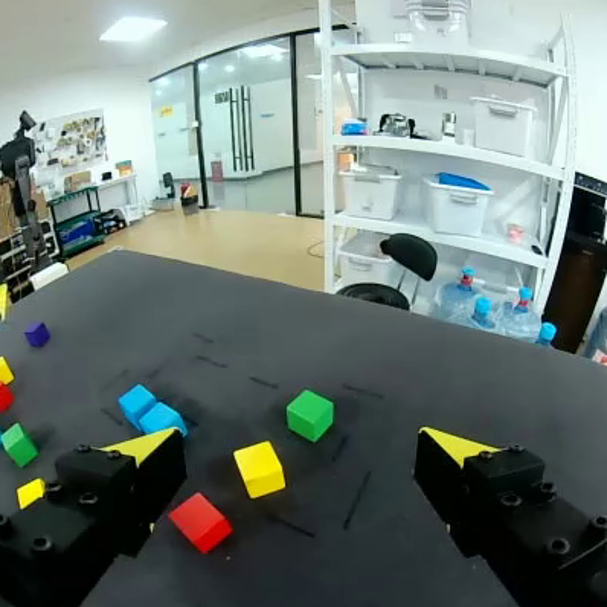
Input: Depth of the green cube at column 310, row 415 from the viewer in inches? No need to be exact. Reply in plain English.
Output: Estimated at 10 inches.
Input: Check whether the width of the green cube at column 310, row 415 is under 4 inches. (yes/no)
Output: Yes
